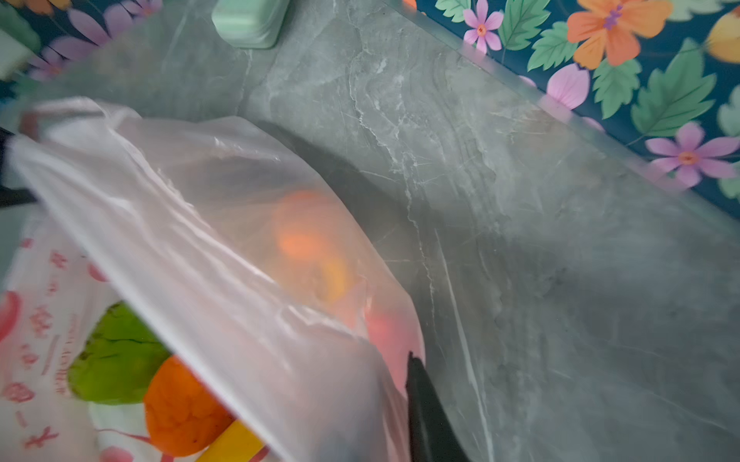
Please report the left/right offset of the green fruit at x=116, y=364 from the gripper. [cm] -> Close to 19 centimeters to the left.
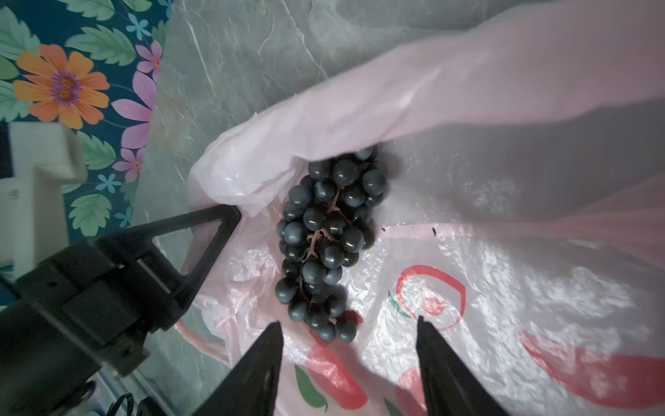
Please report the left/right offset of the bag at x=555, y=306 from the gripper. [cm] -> Close to 14 centimeters to the right.
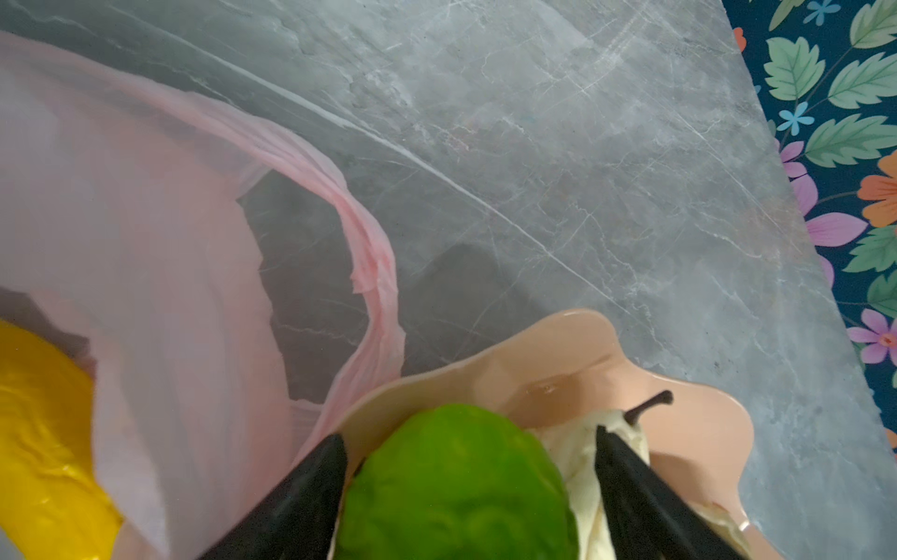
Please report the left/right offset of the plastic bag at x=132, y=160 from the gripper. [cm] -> Close to 16 centimeters to the left.
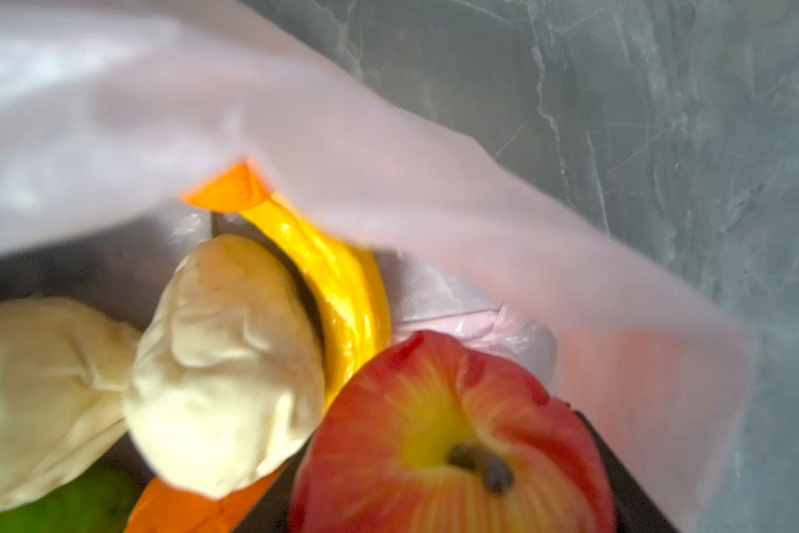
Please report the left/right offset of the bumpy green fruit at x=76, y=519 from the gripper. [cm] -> Close to 15 centimeters to the left.
